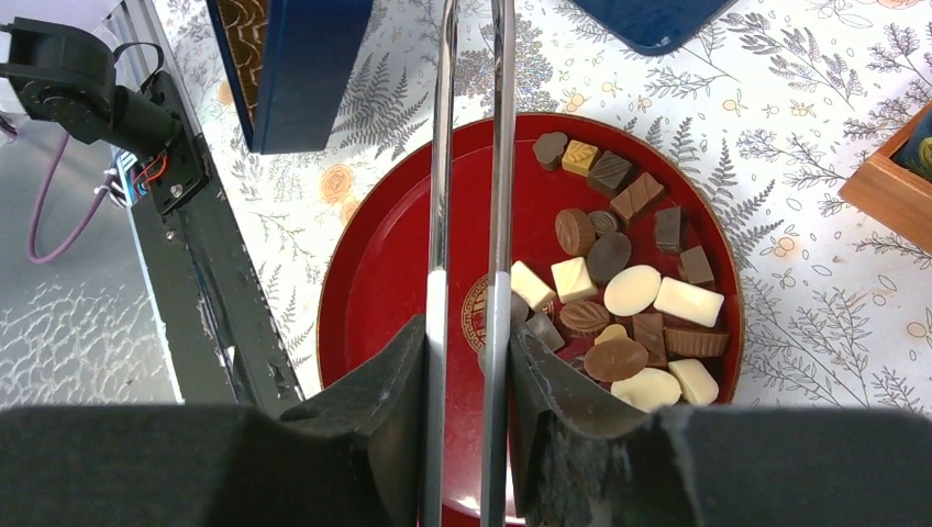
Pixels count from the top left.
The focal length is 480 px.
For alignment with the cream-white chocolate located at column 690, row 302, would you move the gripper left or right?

right

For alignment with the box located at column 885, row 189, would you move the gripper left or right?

right

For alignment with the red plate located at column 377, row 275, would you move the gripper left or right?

left

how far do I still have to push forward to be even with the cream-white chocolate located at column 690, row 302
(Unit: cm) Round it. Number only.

9

